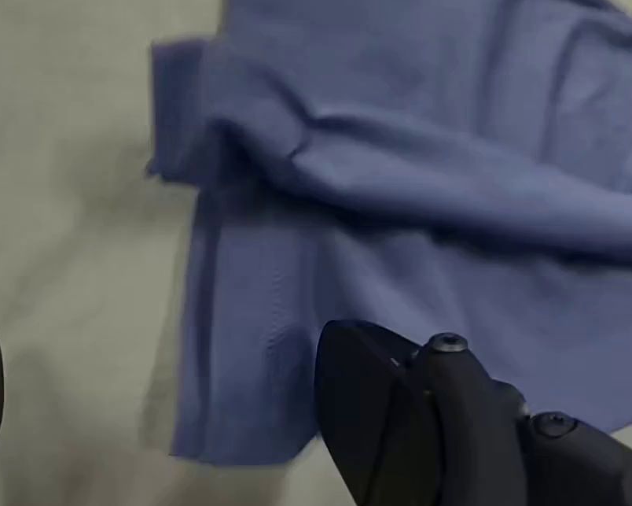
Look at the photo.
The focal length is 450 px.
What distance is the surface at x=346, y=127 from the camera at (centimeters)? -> 16.1 cm
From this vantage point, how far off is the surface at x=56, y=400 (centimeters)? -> 10.0 cm
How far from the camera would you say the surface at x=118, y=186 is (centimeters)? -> 11.6 cm
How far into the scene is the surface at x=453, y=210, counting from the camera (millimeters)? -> 172 mm
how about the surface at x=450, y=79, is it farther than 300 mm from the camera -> no
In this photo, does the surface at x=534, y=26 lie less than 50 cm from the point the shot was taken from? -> yes
